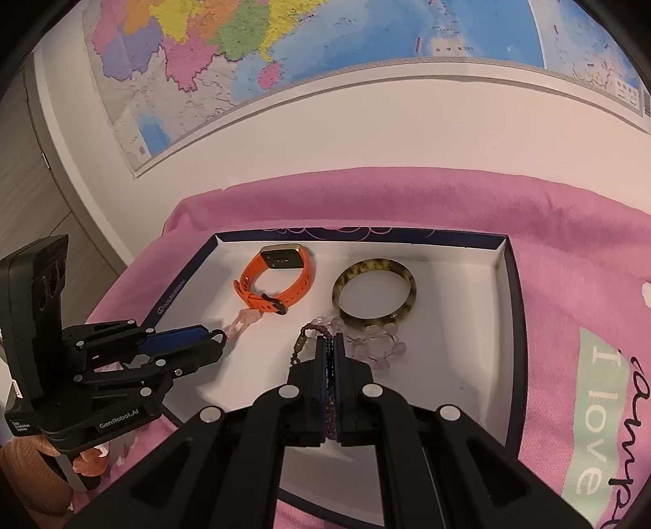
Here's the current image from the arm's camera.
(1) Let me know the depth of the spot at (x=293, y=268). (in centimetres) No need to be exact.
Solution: The range from the camera to the spot at (x=293, y=268) is 23 cm.
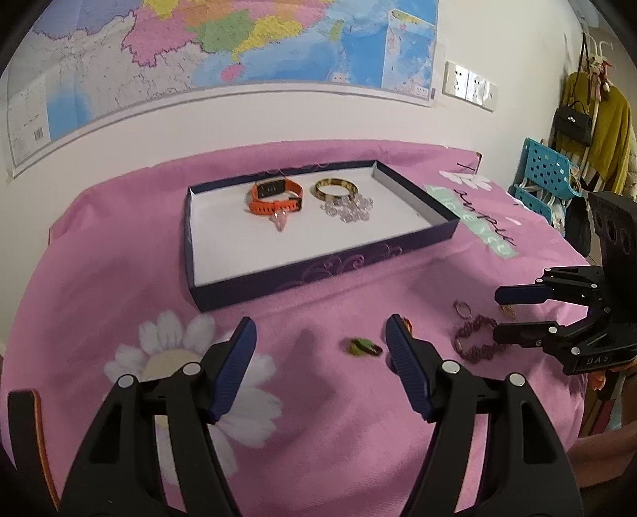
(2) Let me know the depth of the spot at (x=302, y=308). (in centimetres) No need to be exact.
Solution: The range from the camera to the spot at (x=302, y=308) is 19 cm.
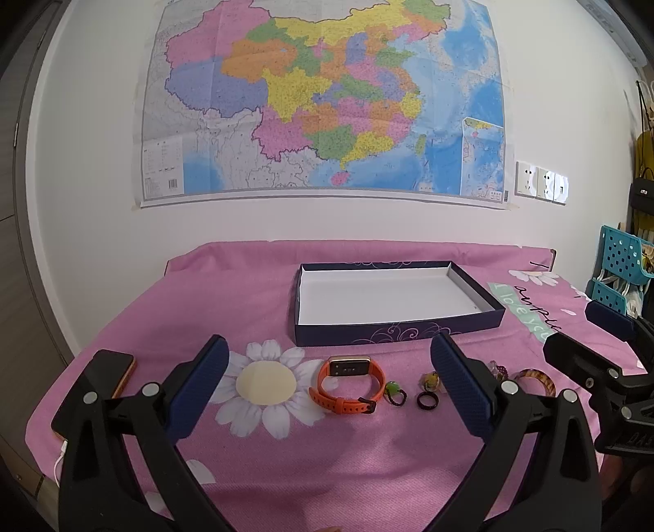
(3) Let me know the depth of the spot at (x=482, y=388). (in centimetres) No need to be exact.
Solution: The range from the camera to the spot at (x=482, y=388) is 6 cm.
